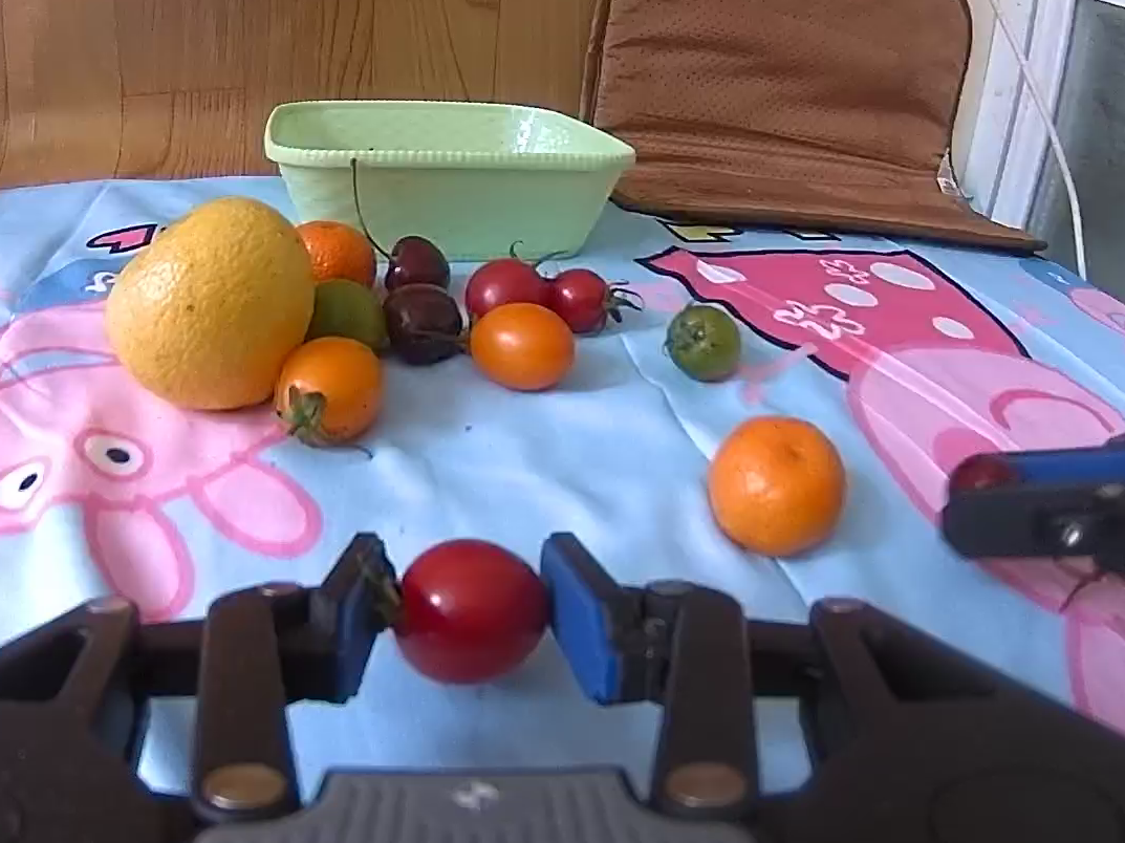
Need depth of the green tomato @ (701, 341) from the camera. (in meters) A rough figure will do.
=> 0.26 m
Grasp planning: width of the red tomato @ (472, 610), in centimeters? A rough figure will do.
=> 3 cm
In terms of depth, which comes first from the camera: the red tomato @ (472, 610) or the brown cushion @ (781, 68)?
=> The red tomato
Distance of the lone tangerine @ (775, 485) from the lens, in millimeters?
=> 184 mm
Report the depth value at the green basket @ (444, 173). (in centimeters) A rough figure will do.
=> 33 cm
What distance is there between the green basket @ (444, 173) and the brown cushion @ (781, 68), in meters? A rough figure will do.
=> 0.38 m
